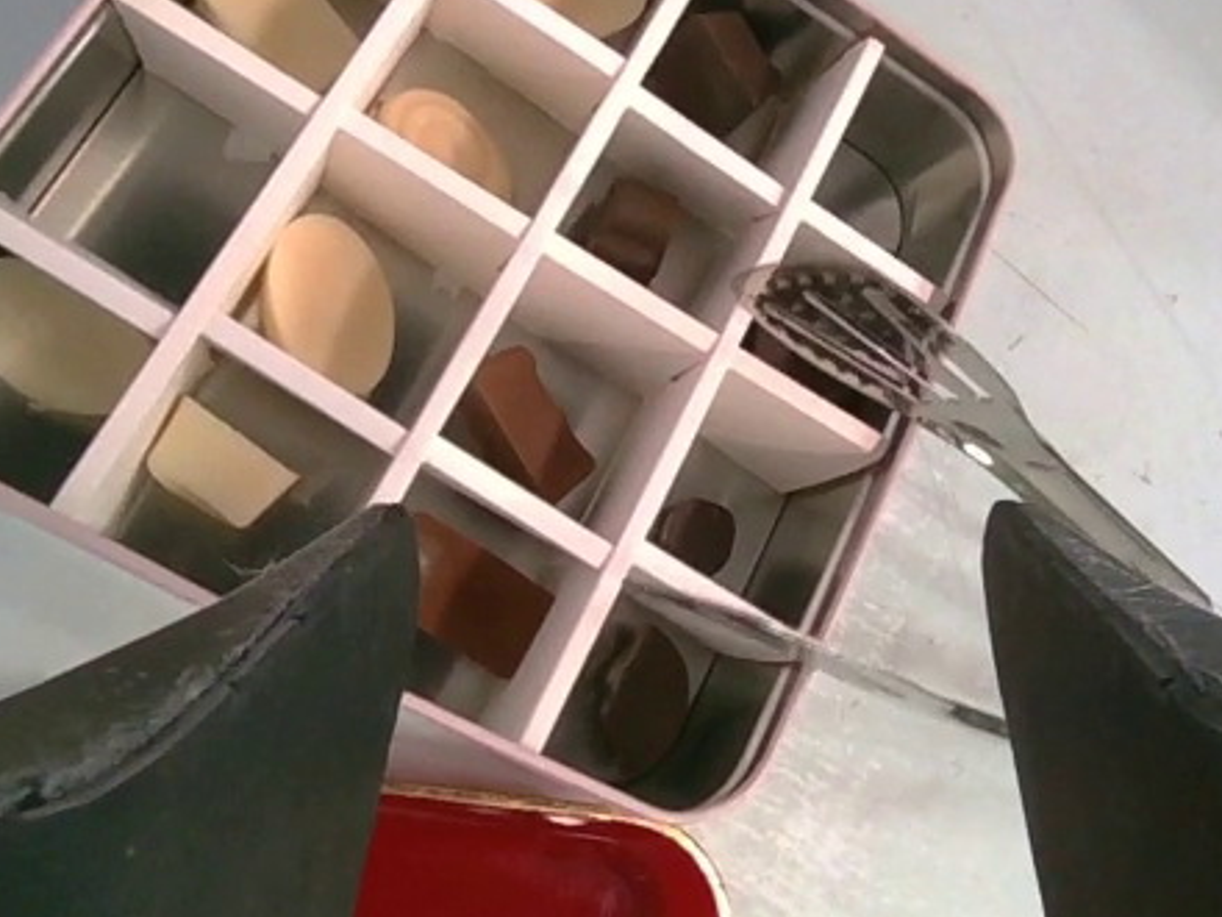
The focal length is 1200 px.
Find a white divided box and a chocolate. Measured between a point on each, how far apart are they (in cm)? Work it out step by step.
White divided box: at (656, 382), depth ≈ 27.4 cm
Chocolate: at (487, 604), depth ≈ 25.3 cm
Offset across the image ≈ 5.9 cm
Depth offset = 27.4 - 25.3 = 2.1 cm
Distance = √(offset across the image² + depth offset²) = √(5.9² + 2.1²) = 6.3 cm
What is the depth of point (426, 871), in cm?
25.8
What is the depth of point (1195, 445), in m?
0.37
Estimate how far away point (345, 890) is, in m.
0.12
